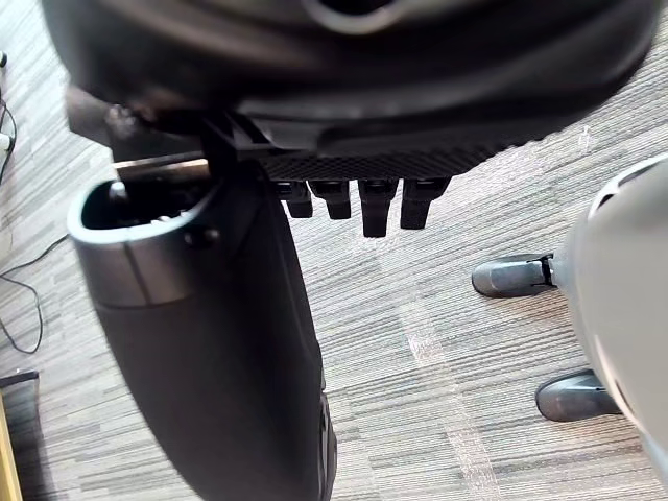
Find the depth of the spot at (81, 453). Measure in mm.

It's roughly 881mm from the lens.

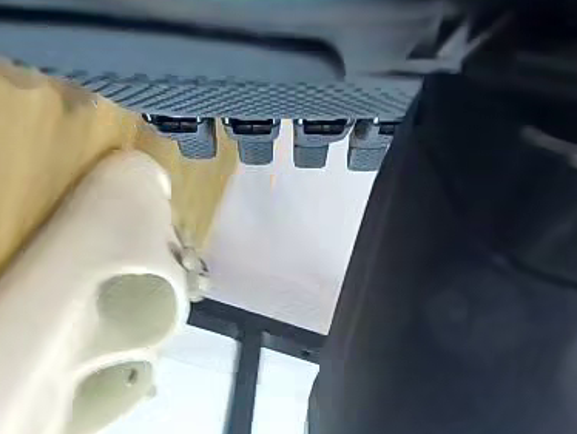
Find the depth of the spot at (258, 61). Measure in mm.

It's roughly 65mm from the lens.

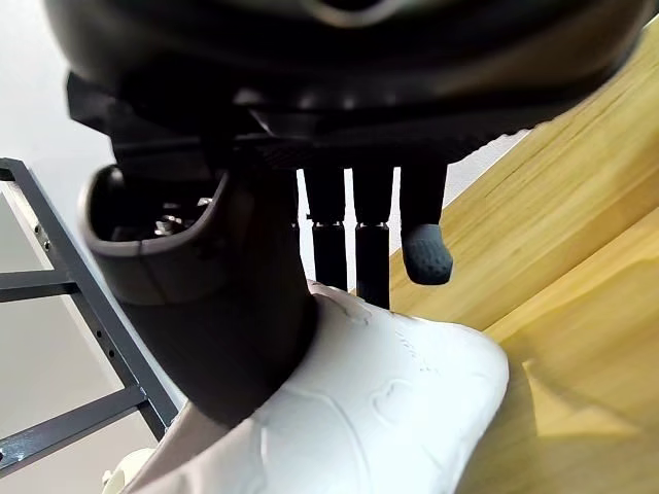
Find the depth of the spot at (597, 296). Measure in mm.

It's roughly 110mm from the lens.

